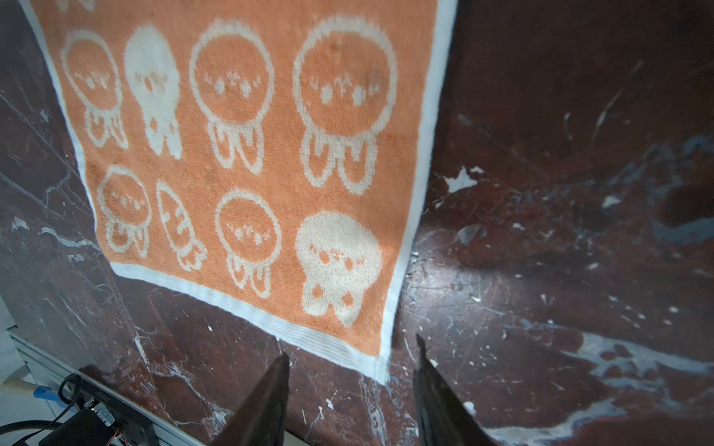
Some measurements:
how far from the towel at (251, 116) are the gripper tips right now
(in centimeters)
~11.7 cm
